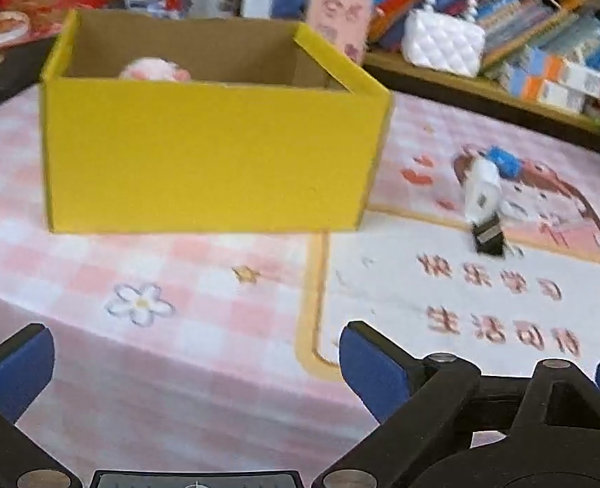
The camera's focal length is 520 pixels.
Input: Give me the range from the camera to the surface at [358, 463]. No need to be exact. Spell it out.
Output: Seven centimetres
Input: Locate the pink checked tablecloth with one point. If it isn't there, say "skip".
Output: [29, 281]
Input: What's the depth to the surface at [220, 178]? No need to be exact. Spell it out.
Output: Thirty-five centimetres
